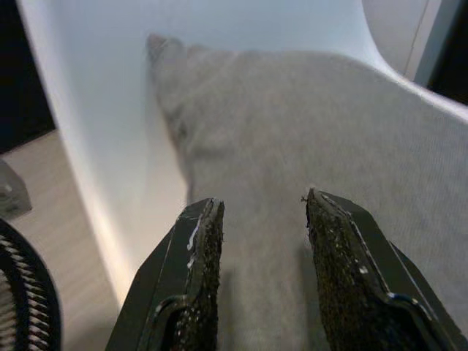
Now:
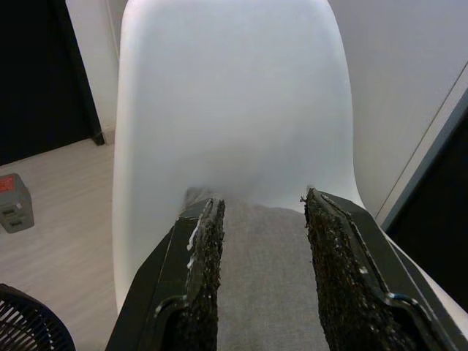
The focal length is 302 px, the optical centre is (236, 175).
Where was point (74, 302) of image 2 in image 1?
[82, 270]
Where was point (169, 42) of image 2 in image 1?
out of view
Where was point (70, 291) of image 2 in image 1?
[77, 260]
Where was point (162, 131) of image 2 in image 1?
out of view
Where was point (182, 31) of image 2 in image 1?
out of view
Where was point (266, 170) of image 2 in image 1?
out of view
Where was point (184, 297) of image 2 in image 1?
on the gripper
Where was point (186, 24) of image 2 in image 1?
out of view
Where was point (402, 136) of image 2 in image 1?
out of view
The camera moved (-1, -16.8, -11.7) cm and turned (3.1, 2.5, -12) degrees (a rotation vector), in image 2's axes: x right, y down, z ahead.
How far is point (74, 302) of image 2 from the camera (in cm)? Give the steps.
Same point in image 1: (82, 270)
Lens distortion: small
Without the rotation = (82, 270) rotated by (-3.1, -2.5, 12) degrees = (43, 254)
Disparity in y = 254 - 302 = -48 px
Pixels from centre = 254 - 175 = 79 px
Depth = (focal length × move down - pixels from centre × move ahead) / disparity = (302 × (-16.8) - 79 × (-11.7)) / (-48) = (-5073.6 - (-924.3)) / (-48) = -4149.3 / (-48) = 86.4 cm
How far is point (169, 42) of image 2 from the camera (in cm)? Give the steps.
Same point in image 1: out of view, so can't triangulate
Depth ≈ 28.3 cm
